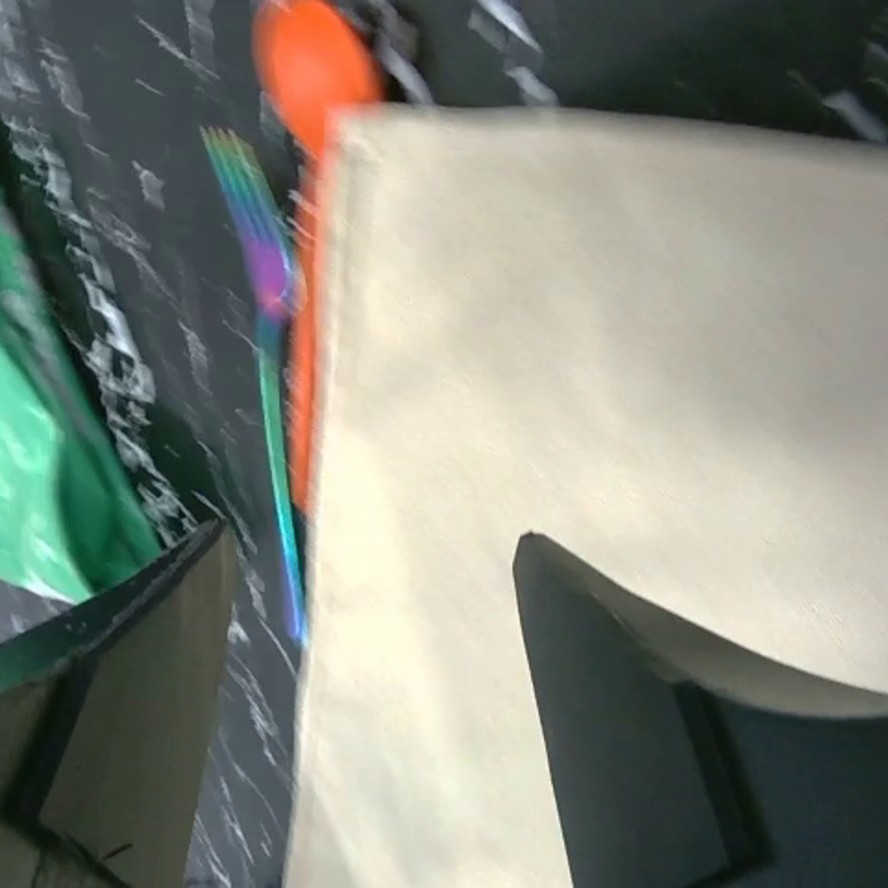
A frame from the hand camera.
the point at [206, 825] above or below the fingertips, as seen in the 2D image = below
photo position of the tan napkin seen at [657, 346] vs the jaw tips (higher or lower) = higher
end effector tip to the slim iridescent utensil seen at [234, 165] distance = 6.3 in
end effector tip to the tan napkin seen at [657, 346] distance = 3.3 in
